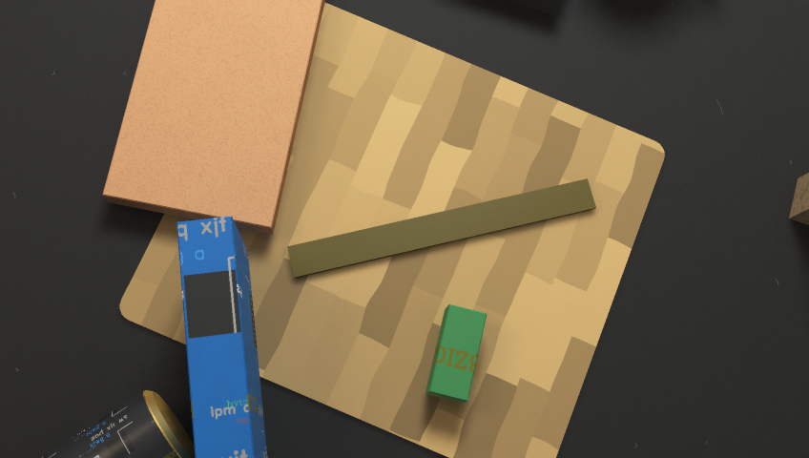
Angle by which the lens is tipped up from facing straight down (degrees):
14
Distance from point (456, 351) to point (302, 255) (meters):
0.14
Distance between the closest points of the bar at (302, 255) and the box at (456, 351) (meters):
0.05
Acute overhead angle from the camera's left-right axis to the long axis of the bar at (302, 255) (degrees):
14
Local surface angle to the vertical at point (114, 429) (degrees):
56
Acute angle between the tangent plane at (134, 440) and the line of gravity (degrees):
81
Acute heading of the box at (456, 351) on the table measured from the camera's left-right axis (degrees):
76
